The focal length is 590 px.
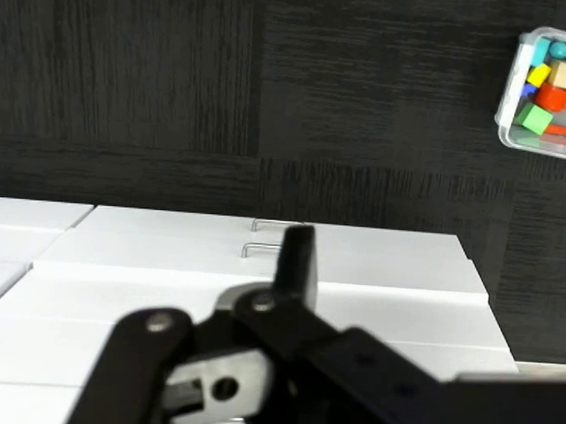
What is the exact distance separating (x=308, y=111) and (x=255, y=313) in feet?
4.049

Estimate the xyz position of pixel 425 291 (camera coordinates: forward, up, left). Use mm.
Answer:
(1018, -140, -253)

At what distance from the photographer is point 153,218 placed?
1.266m

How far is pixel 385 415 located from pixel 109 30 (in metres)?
1.340

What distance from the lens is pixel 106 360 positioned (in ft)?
0.338

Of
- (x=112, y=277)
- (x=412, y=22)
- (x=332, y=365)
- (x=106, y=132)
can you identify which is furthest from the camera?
(x=106, y=132)

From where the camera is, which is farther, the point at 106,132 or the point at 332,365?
the point at 106,132

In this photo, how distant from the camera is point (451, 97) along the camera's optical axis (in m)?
1.279

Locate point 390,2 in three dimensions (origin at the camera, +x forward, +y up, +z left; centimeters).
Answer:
(121.4, 44.7, -22.9)

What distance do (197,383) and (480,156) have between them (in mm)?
1311

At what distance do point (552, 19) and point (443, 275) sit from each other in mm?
619

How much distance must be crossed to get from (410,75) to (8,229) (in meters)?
0.862

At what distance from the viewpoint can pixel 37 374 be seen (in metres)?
0.788

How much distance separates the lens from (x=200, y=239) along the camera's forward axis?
1.174 metres

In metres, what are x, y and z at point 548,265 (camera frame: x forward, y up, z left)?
(1.408, -0.137, -0.669)

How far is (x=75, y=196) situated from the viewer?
1.451 metres

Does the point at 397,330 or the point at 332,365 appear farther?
the point at 397,330

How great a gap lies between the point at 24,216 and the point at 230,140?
1.444 ft

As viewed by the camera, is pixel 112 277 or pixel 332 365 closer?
pixel 332 365

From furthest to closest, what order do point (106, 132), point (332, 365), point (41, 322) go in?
point (106, 132), point (41, 322), point (332, 365)

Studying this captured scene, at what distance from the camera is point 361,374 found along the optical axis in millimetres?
88

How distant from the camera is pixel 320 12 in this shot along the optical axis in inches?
48.69

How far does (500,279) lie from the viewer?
1.433 meters
